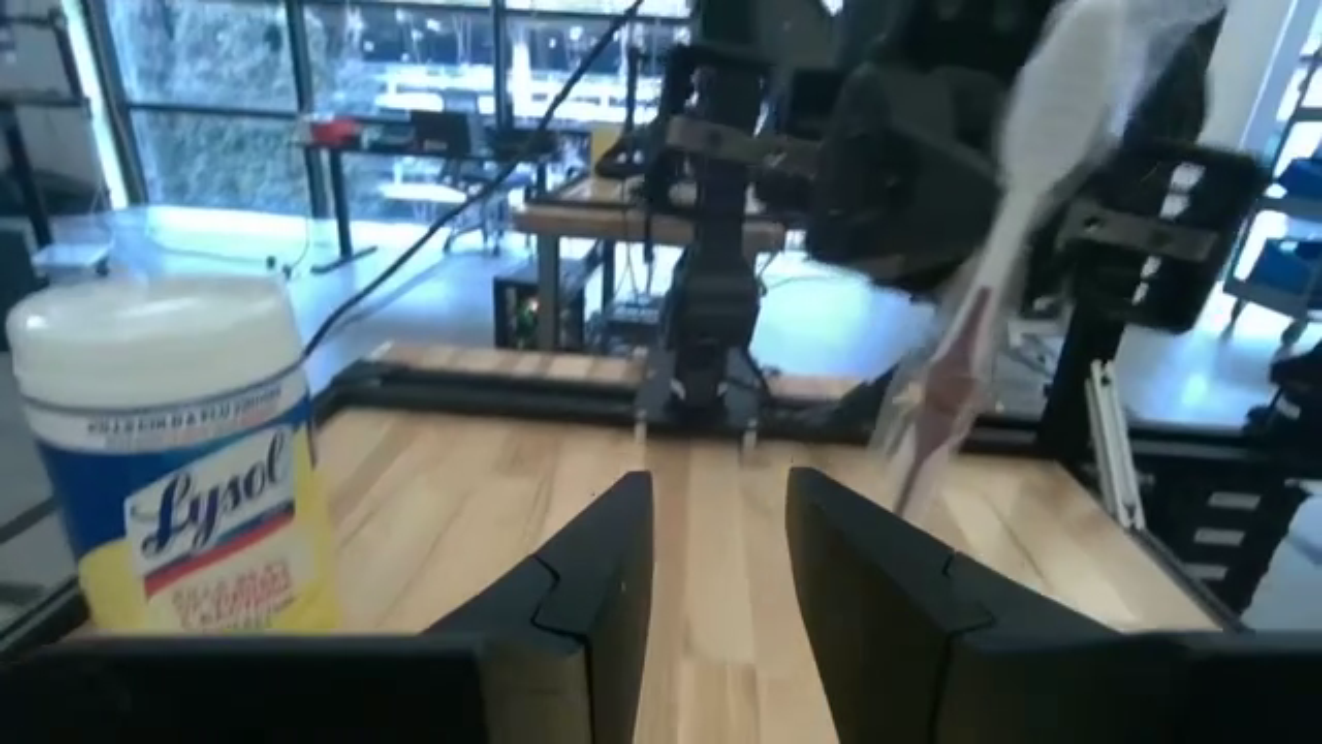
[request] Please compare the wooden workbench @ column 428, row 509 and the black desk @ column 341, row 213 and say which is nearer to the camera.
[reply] the wooden workbench
